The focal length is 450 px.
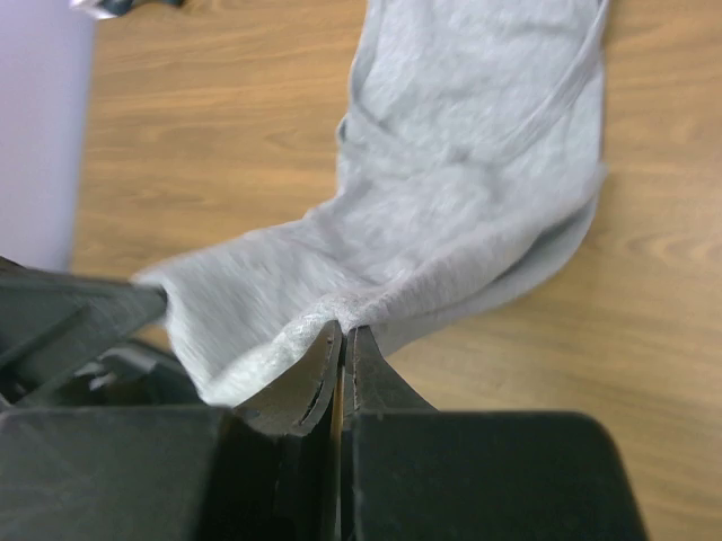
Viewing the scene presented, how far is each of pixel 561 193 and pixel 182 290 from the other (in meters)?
0.240

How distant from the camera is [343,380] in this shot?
9.5cm

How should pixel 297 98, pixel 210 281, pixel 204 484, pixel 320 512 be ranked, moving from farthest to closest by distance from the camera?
1. pixel 297 98
2. pixel 210 281
3. pixel 320 512
4. pixel 204 484

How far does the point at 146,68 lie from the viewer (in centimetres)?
54.4

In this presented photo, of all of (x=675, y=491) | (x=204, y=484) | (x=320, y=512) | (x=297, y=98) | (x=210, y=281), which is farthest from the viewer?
(x=297, y=98)

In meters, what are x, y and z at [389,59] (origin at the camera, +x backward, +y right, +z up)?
(-0.359, 0.022, 0.174)

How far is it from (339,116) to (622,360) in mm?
291

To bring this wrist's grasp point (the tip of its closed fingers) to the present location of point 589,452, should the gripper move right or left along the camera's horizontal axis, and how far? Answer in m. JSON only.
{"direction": "right", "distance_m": 0.021}

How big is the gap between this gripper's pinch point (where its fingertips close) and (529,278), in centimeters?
18.8

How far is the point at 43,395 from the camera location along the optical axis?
204 mm

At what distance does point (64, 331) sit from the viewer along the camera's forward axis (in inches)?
8.31

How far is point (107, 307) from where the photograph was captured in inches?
8.49

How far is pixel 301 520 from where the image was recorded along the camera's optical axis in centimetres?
6.1

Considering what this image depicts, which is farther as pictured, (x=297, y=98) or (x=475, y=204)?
(x=297, y=98)

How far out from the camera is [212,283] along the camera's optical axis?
9.37 inches

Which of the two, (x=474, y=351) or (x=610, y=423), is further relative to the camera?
(x=474, y=351)

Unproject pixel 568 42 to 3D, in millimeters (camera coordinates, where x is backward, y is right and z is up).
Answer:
(-294, 137, 154)

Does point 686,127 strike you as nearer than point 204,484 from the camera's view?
No

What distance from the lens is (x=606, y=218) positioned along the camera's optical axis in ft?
0.932

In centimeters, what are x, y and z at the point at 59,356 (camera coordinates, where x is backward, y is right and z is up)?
(-21.1, -14.5, -4.0)

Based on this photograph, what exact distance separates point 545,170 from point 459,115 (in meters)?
0.077

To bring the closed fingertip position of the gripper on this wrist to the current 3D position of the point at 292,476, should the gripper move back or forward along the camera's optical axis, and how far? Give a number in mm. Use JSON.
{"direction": "back", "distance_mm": 99}

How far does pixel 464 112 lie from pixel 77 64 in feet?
2.013

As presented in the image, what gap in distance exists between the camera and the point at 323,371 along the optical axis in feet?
0.324

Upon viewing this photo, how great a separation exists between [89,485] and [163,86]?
0.591m

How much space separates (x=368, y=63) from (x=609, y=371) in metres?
0.295

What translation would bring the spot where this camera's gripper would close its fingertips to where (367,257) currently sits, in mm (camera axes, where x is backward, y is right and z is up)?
(-199, 8, 32)
